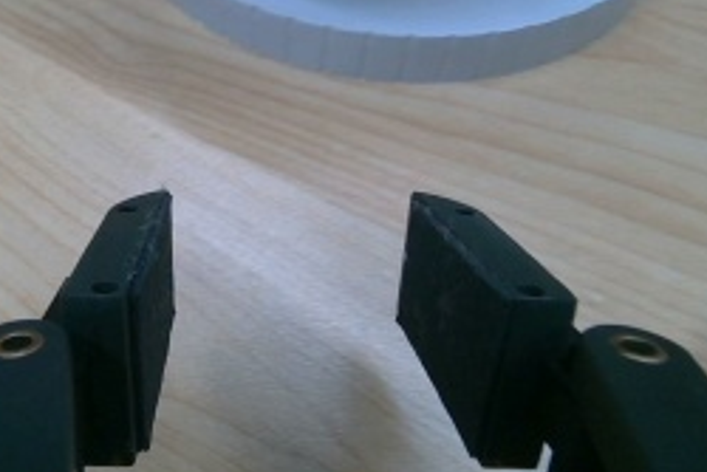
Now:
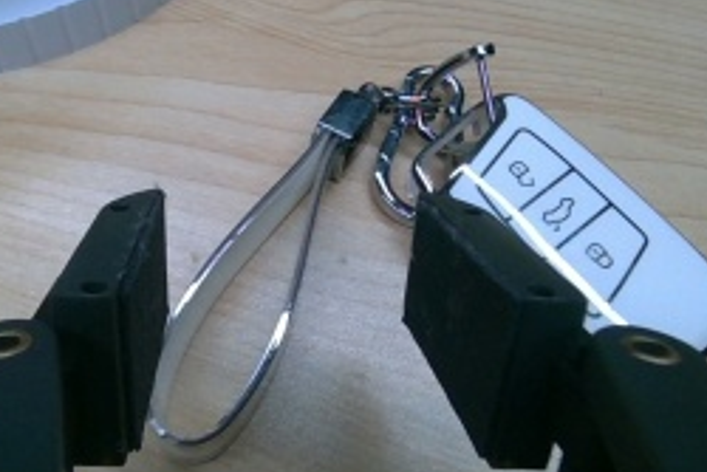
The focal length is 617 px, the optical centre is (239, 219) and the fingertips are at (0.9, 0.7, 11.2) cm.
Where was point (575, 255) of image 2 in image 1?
out of view
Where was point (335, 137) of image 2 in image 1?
out of view
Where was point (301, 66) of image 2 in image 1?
out of view
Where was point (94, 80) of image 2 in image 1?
[537, 107]
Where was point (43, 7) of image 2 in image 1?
[475, 28]
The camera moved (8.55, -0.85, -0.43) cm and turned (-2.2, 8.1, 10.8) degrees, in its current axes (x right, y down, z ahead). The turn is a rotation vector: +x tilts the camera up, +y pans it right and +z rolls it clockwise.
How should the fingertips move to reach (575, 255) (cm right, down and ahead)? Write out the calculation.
In image 1: out of view, so can't triangulate
Depth ≈ 13.0 cm
Right of the camera = (x − centre x) × depth ÷ focal length = (575 − 239) × 13.0 ÷ 617 = 7.1 cm
Down from the camera = (y − centre y) × depth ÷ focal length = (255 − 219) × 13.0 ÷ 617 = 0.8 cm
Offset = (right, down, depth) − fingertips = (7.1, 0.8, 13.0) − (0.9, 0.7, 11.2) = (6.2, 0.1, 1.8) cm
Would closing now pinch that exact spot? no
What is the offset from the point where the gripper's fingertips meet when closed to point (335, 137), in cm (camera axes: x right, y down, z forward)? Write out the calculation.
In image 1: out of view, so can't triangulate
Depth ≈ 14.9 cm
Right of the camera = (x − centre x) × depth ÷ focal length = (335 − 239) × 14.9 ÷ 617 = 2.3 cm
Down from the camera = (y − centre y) × depth ÷ focal length = (137 − 219) × 14.9 ÷ 617 = -2.0 cm
Offset = (right, down, depth) − fingertips = (2.3, -2.0, 14.9) − (0.9, 0.7, 11.2) = (1.4, -2.7, 3.7) cm
Would closing now pinch that exact spot? no
